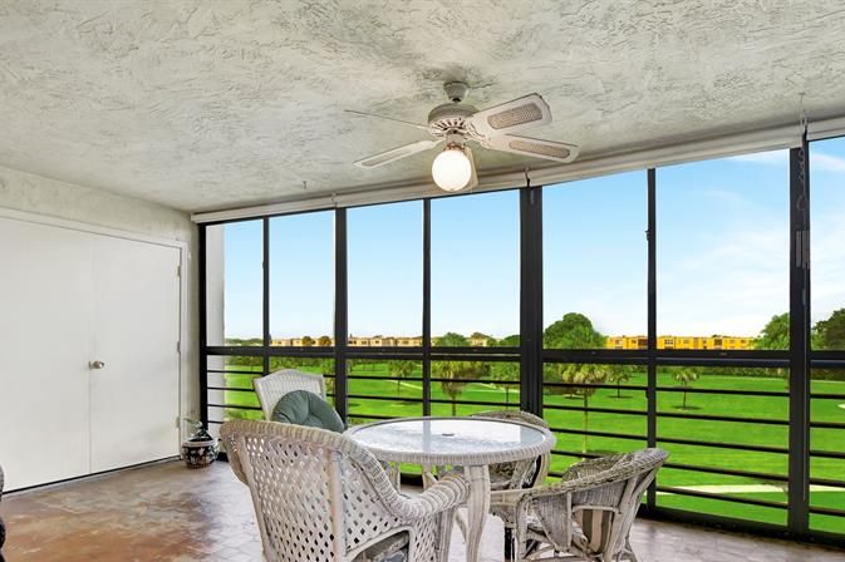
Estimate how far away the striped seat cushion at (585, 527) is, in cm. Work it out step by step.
Edges: (527, 531), (610, 530)
True span: about 32.3 cm
Apparent span = sqrt((610 - 527)^2 + (531 - 530)^2) = 83 px
Focal length: about 510 px
Depth = focal length * true span / apparent span = 510 * 32.3 / 83 = 198.5 cm
